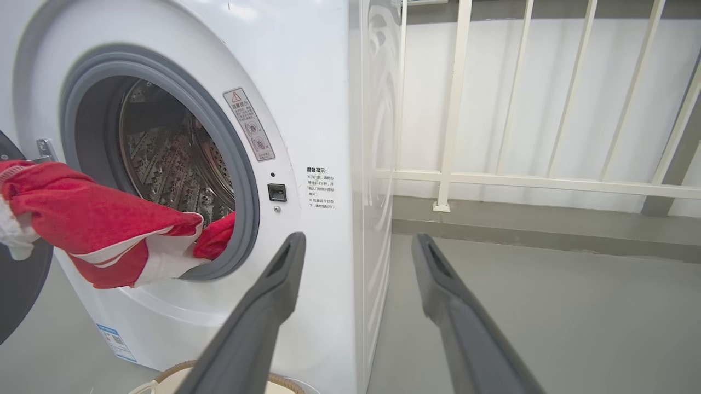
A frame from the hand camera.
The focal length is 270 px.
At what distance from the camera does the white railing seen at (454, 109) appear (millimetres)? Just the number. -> 1012
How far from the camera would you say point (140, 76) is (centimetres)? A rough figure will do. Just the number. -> 30
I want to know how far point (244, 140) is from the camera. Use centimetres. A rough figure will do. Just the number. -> 31
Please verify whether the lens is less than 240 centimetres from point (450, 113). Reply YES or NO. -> YES
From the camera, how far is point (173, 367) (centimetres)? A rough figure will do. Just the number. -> 46
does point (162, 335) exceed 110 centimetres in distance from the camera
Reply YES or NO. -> NO
